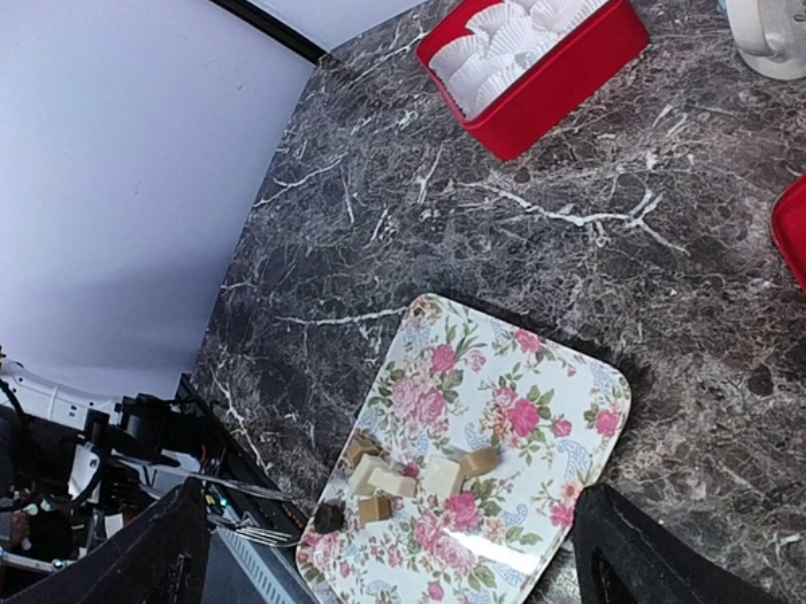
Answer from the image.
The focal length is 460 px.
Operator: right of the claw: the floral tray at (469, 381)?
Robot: yes
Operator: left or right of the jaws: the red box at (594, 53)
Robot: right
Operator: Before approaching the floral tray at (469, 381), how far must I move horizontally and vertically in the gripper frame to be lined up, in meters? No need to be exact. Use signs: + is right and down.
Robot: [0.06, 0.13]
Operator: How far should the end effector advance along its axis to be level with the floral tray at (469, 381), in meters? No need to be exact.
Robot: 0.21
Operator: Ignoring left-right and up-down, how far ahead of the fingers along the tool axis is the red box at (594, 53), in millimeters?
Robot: 295
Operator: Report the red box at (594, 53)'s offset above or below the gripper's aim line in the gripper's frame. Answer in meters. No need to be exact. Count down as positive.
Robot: -0.12
